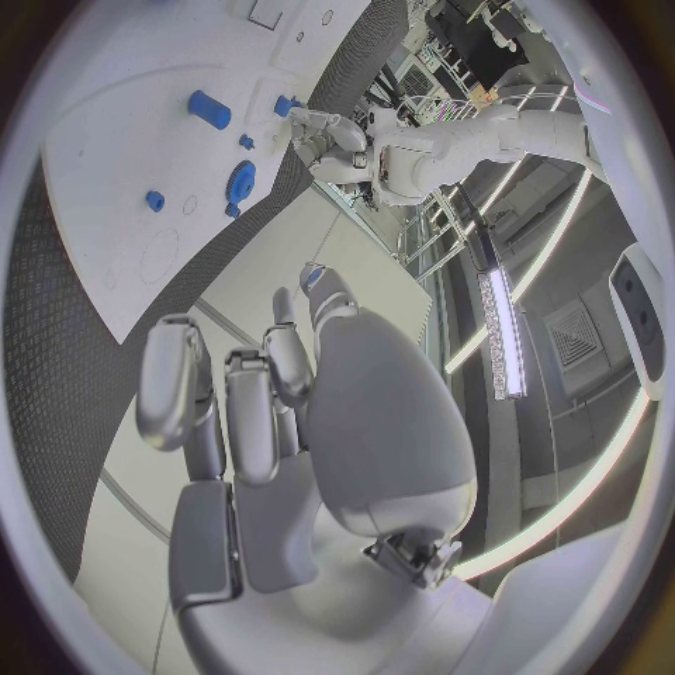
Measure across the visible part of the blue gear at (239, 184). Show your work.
Physical size: about 6.4 cm
Edge pixels: (233, 206), (248, 160)
Apparent size = sqrt((248 - 233)^2 + (206 - 160)^2) = 48 px
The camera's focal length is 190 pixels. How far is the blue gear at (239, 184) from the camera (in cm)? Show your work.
Distance = focal length * physical size / apparent size = 190 * 6.4 / 48 = 25.3 cm
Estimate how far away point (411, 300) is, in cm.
140.3
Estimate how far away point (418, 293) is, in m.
1.428
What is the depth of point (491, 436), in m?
1.388
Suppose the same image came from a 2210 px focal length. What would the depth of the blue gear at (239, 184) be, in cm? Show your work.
Distance = focal length * physical size / apparent size = 2210 * 6.4 / 48 = 294.7 cm
